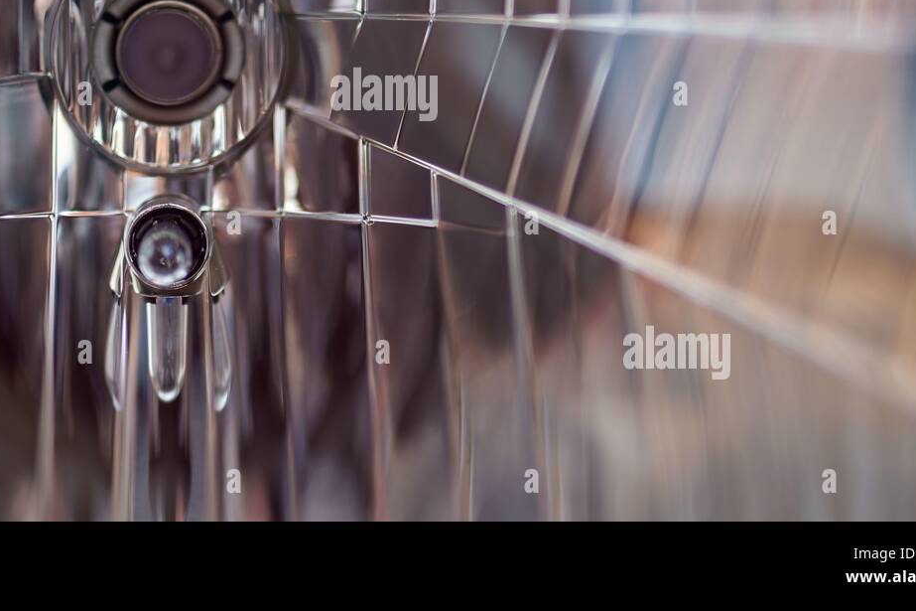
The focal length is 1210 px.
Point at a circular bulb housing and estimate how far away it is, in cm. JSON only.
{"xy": [168, 51], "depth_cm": 20.8}
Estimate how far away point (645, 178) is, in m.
0.20
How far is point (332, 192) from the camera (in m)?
0.21
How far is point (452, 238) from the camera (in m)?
0.20
